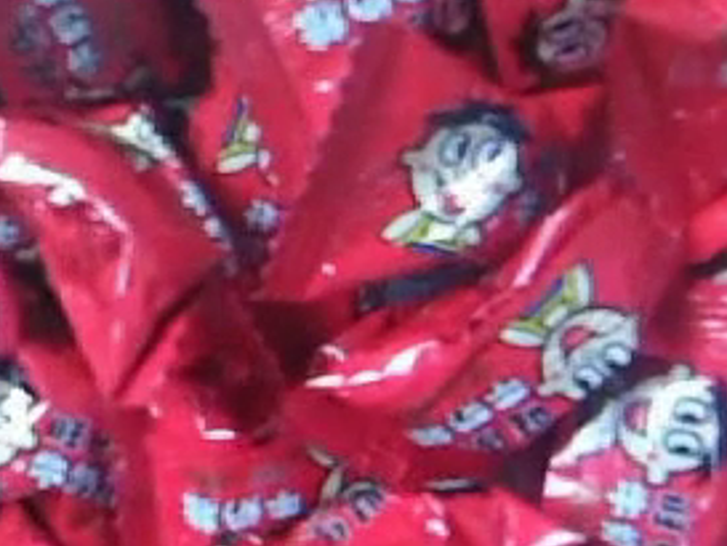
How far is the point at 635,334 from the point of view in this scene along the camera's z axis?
0.136 m

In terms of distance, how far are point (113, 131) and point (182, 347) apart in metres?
0.024

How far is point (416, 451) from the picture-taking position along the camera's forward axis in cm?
14.2

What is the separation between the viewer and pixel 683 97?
133 mm

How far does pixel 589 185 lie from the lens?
13.7cm

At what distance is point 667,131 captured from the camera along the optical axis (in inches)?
5.33

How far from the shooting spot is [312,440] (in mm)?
141

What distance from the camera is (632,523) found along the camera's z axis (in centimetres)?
14.4

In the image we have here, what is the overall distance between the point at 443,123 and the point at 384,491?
0.039 m

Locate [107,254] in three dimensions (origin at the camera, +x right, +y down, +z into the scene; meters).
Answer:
(-0.025, -0.002, 0.128)

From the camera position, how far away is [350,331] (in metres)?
0.150

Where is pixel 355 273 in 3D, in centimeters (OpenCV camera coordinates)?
(-0.1, 0.0, 13.4)

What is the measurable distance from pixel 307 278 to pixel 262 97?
0.019 m

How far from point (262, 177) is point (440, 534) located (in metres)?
0.043

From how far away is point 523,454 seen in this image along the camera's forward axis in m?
0.143

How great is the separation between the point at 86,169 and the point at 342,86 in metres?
0.027

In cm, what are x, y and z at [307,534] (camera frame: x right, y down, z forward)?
(-0.6, 2.8, 13.9)
